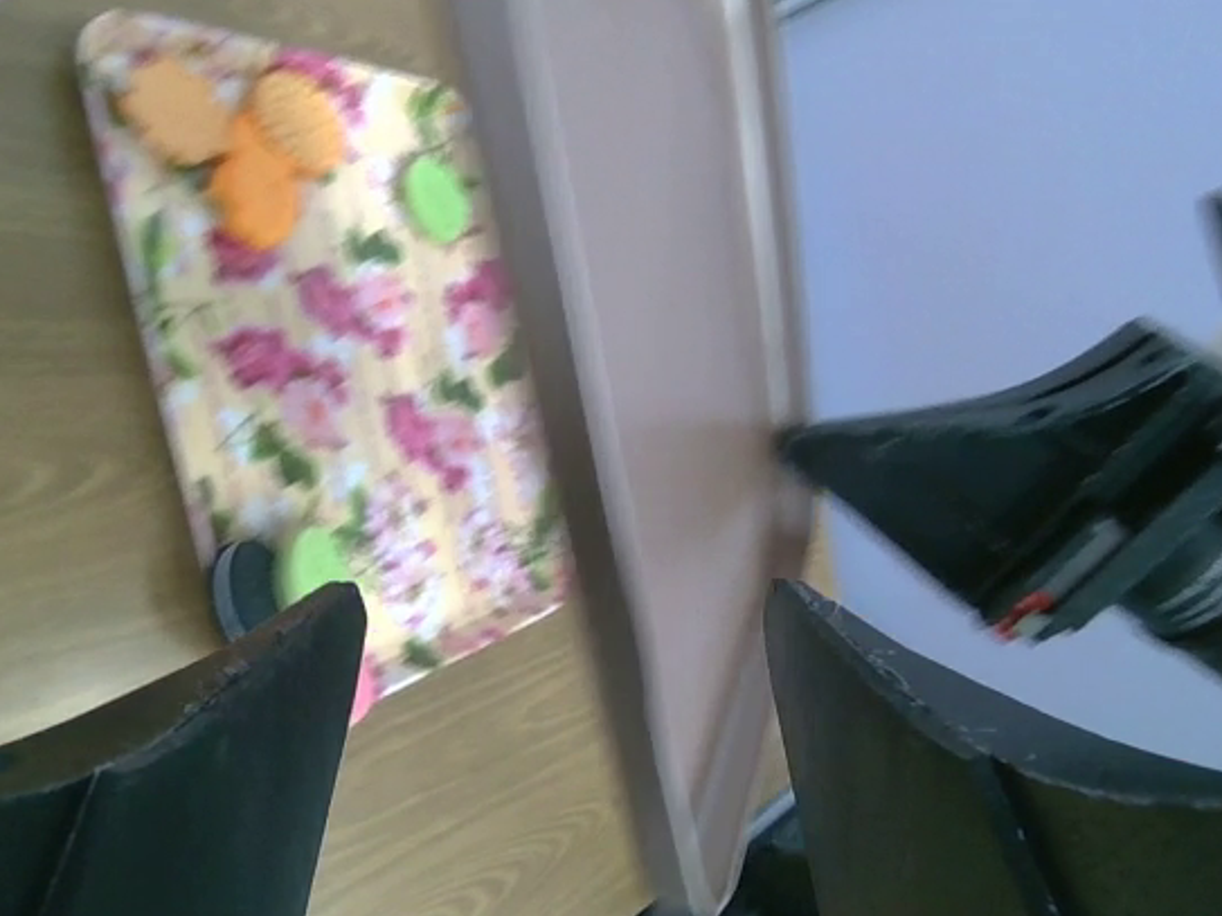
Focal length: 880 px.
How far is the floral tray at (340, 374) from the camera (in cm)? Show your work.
Actual size ≈ 30.2 cm
Edge pixels: (257, 39), (415, 679)
Size in pixels = √((415 - 257)² + (679 - 39)²) = 659 px
Distance from the camera = focal length · actual size / size in pixels = 880 · 30.2 / 659 = 40.3 cm
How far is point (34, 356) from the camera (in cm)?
31.5
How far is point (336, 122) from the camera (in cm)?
42.1
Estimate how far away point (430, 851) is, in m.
0.430
